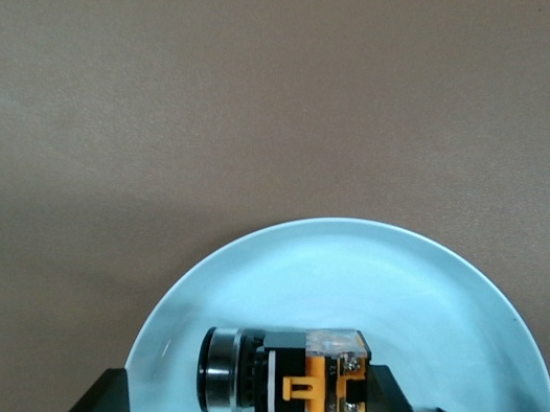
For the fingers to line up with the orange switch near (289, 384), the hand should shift 15 millimeters to the right.
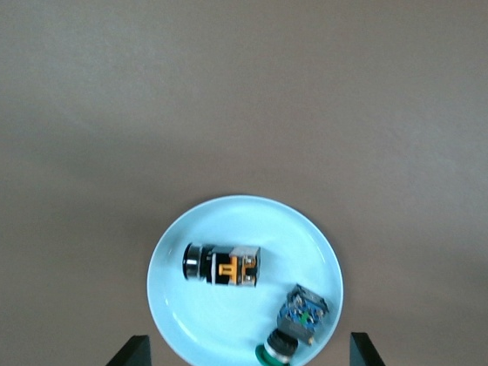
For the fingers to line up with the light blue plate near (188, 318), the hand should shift 75 millimeters to the left.
